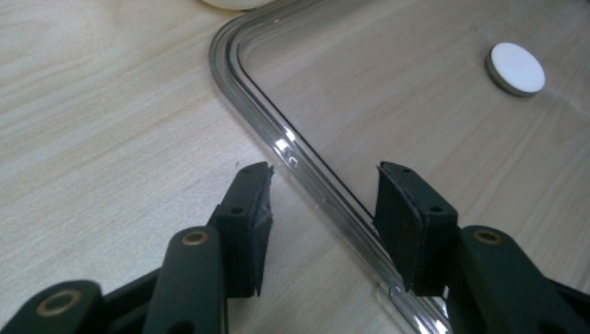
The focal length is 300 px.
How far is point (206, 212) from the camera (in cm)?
10.9
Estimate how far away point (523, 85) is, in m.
0.171
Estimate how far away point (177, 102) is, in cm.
12.2
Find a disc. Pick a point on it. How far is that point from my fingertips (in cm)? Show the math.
Where the fingertips would meet: at (320, 187), depth ≈ 11.4 cm
Disc: at (516, 67), depth ≈ 17.7 cm
Ahead = object depth − fingertip depth = 17.7 − 11.4 = 6.3 cm
Right of the fingertips ≈ 12.1 cm
Down from the fingertips ≈ -6.6 cm
Total distance = √(ahead² + right² + down²) = √(6.3² + 12.1² + (-6.6)²) = 15.2 cm
